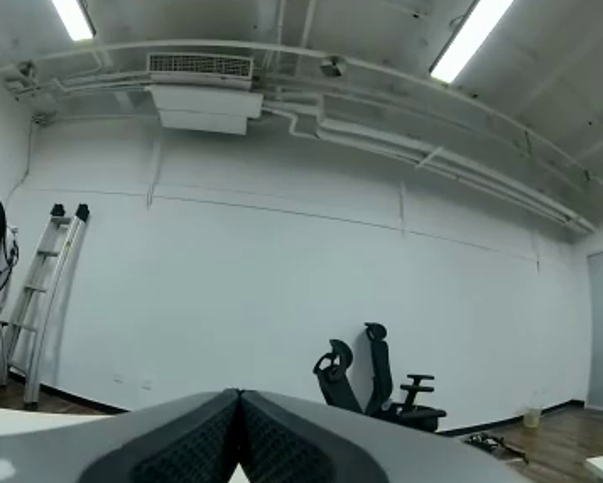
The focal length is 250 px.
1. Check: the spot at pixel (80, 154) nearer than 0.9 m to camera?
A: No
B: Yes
A
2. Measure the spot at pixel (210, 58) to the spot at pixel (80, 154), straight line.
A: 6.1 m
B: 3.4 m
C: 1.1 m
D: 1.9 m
D
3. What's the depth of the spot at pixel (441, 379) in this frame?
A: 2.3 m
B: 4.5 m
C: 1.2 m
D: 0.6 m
A
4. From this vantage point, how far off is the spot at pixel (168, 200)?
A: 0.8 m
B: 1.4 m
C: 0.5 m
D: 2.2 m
D
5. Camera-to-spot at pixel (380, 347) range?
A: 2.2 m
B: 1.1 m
A
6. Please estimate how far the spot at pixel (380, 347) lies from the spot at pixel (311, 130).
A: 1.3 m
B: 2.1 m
B
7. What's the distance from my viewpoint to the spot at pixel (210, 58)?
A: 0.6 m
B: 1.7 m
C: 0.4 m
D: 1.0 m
B
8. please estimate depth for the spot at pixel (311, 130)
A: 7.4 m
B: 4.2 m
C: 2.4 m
C
